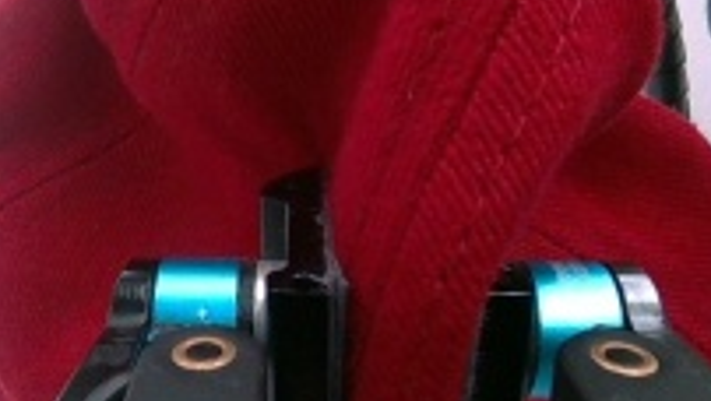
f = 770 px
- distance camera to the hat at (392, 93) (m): 0.079
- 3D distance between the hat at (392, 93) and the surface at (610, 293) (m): 0.032
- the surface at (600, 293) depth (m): 0.085
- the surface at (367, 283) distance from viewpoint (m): 0.081
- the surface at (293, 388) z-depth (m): 0.081
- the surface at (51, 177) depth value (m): 0.122
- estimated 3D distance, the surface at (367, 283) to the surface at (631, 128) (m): 0.057
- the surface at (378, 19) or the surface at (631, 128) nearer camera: surface at (378, 19)
